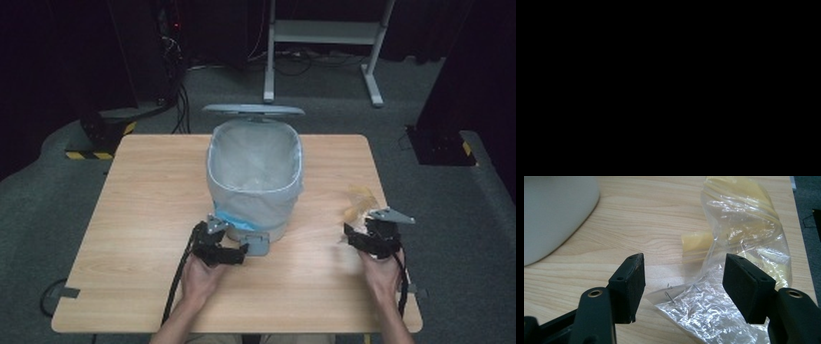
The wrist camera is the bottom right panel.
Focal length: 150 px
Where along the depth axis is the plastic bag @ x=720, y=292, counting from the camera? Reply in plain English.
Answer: It's about 5.8 in away.
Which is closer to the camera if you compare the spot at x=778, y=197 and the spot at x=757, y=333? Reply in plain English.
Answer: The spot at x=757, y=333, it seems.
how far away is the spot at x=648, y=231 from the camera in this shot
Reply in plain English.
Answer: Maybe 7.8 in.
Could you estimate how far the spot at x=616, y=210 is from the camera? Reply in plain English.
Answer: 8.9 in from the camera.
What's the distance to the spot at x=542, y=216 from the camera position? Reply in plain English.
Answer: The spot at x=542, y=216 sits about 6.3 in away.
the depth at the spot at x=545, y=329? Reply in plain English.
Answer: 2.3 in from the camera.
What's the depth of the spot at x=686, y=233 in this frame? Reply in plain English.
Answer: That's 7.7 in.
